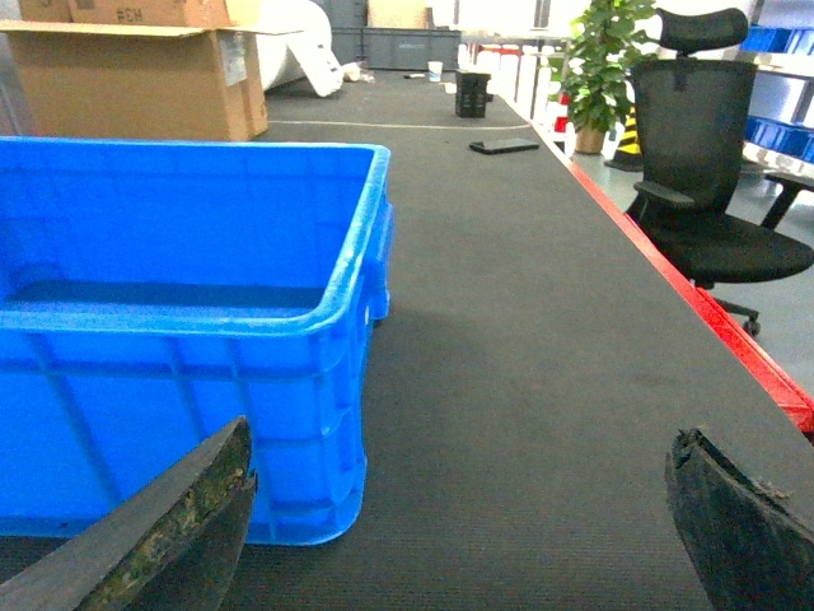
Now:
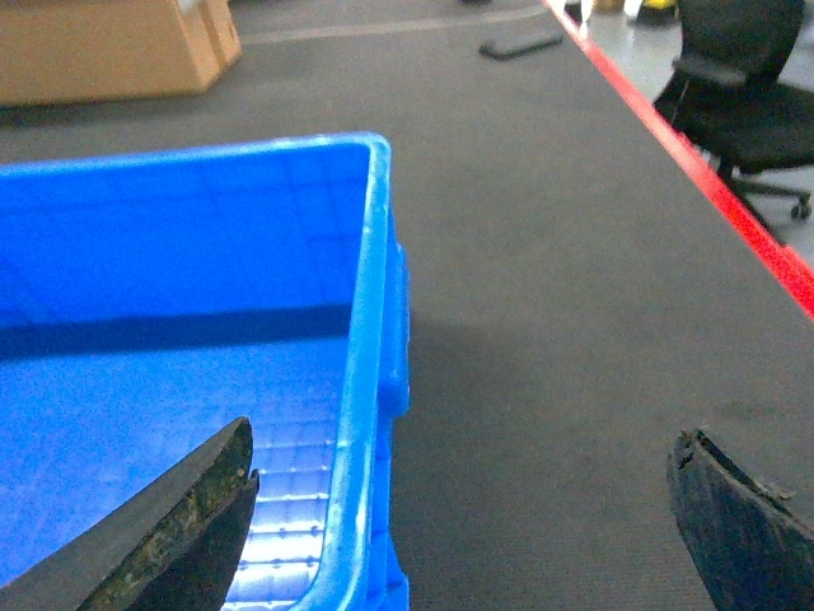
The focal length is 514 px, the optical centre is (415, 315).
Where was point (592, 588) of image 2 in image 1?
[516, 477]
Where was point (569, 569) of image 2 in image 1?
[499, 464]
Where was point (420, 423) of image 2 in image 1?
[389, 369]
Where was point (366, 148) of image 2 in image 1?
[372, 152]
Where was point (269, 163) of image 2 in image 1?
[296, 155]
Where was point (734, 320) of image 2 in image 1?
[652, 327]
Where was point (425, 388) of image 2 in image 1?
[396, 349]
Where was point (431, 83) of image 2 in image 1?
[426, 163]
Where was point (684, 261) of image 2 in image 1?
[618, 289]
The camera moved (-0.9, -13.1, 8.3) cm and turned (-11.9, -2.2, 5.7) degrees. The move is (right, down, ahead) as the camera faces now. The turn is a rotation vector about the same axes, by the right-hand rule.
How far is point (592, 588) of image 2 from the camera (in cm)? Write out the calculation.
Match in image 1: (516, 477)
Lens distortion: small
Without the rotation = (516, 477) rotated by (11.9, 2.2, -5.7) degrees = (542, 355)
Shift in y = 355 - 588 = -233 px
Pixels from centre = 355 - 315 = 40 px
Depth = (focal length · move down - pixels from centre · move ahead) / shift = (514 · (-13.1) - 40 · 8.3) / (-233) = (-6733.4 - 332) / (-233) = -7065.4 / (-233) = 30.3 cm
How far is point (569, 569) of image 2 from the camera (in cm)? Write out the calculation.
Match in image 1: (499, 464)
Lens distortion: small
Without the rotation = (499, 464) rotated by (11.9, 2.2, -5.7) degrees = (525, 344)
Shift in y = 344 - 569 = -225 px
Pixels from centre = 344 - 315 = 29 px
Depth = (focal length · move down - pixels from centre · move ahead) / shift = (514 · (-13.1) - 29 · 8.3) / (-225) = (-6733.4 - 240.7) / (-225) = -6974.1 / (-225) = 31.0 cm
